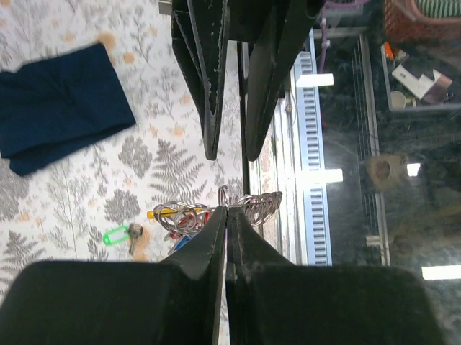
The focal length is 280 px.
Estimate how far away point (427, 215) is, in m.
0.465
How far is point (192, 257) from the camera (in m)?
0.078
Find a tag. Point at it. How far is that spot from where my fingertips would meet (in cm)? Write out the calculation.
Where the fingertips would meet: pixel (225, 211), depth ≈ 14.9 cm
Tag: pixel (117, 235), depth ≈ 46.9 cm
Forward = object depth - fingertip depth = 46.9 - 14.9 = 32.0 cm
Right of the fingertips ≈ -18.9 cm
Down from the fingertips ≈ 8.1 cm
Distance = √(forward² + right² + down²) = √(32.0² + (-18.9)² + 8.1²) = 38.0 cm
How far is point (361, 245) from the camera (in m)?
0.462
